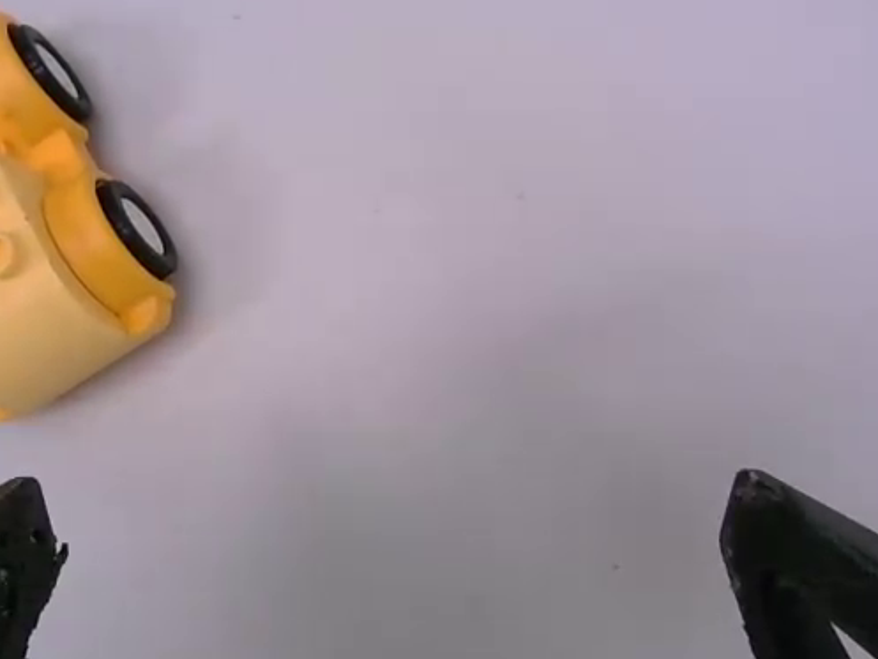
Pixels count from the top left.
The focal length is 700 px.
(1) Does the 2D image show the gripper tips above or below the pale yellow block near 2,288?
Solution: The gripper tips appear below the pale yellow block near 2,288 in the 2D image.
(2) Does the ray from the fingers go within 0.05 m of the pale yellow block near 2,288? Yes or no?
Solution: no
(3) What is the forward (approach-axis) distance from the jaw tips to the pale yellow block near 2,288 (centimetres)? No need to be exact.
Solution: Around 5 cm forward.
